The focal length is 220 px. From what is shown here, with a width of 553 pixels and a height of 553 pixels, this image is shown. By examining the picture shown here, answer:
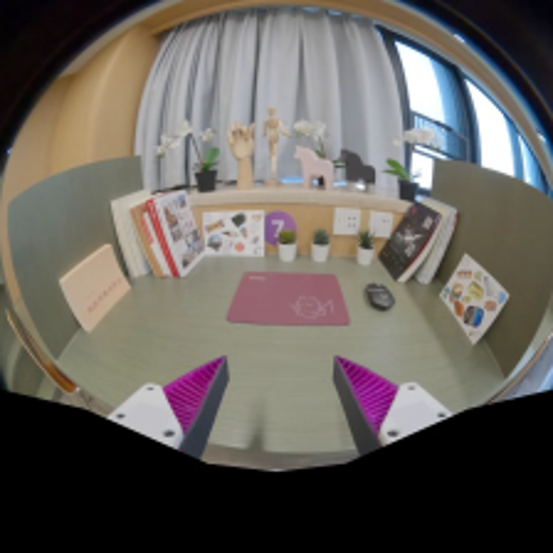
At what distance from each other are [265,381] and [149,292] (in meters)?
0.43

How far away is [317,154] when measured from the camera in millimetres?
846

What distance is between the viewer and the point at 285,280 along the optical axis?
1.919ft

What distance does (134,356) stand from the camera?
336 millimetres

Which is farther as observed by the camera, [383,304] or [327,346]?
[383,304]

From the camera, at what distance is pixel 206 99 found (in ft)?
2.53

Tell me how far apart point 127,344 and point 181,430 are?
41.9cm

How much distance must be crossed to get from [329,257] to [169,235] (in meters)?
0.51

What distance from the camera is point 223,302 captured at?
0.50 m

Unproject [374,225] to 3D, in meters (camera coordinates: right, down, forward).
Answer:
(0.325, -0.167, 0.660)

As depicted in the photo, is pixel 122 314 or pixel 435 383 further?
pixel 122 314

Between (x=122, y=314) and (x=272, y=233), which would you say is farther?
(x=272, y=233)

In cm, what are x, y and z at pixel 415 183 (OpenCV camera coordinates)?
(48.6, -32.1, 58.8)

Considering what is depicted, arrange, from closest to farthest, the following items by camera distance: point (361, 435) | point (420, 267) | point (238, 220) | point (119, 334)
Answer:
point (361, 435) → point (119, 334) → point (420, 267) → point (238, 220)

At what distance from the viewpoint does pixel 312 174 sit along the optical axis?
0.68 meters

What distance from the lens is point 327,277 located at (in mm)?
590

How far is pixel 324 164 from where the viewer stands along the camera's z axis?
2.108ft

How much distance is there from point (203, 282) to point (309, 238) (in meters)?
0.37

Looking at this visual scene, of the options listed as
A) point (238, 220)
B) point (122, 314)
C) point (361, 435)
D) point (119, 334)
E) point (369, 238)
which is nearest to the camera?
point (361, 435)

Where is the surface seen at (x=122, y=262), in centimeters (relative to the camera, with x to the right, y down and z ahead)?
(-51.0, -4.2, 57.7)

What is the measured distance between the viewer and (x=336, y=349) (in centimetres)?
37.0

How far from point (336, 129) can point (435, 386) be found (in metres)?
1.02

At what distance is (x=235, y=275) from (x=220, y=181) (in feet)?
2.01
